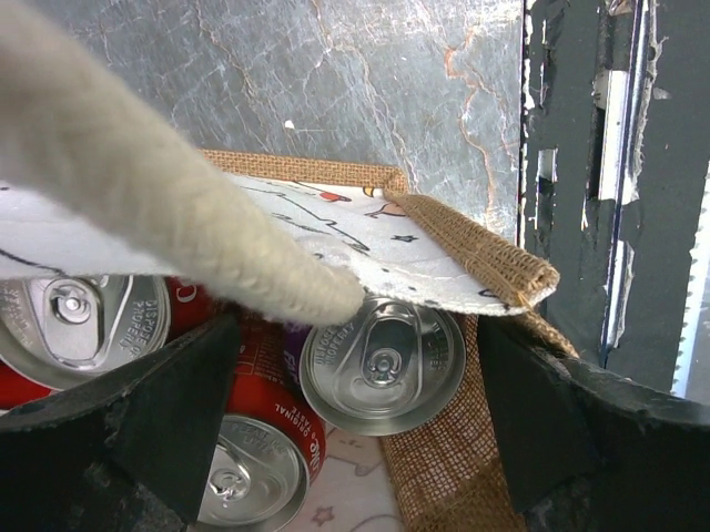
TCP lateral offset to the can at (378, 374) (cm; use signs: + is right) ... 0.8
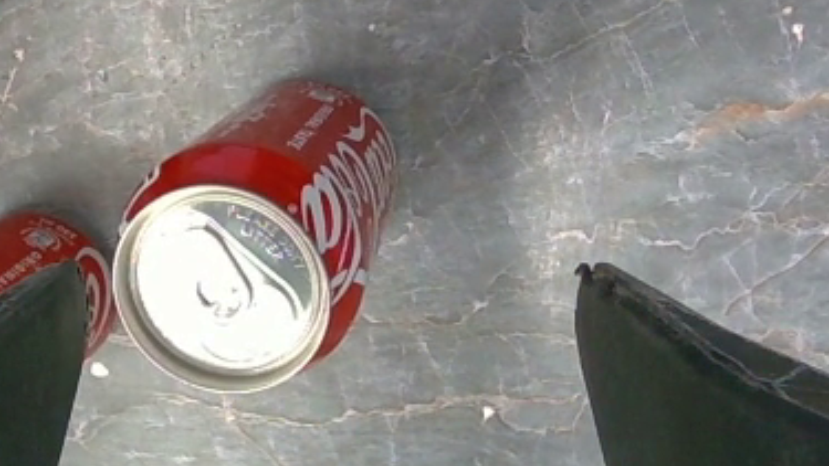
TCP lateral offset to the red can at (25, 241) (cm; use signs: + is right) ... -10.8
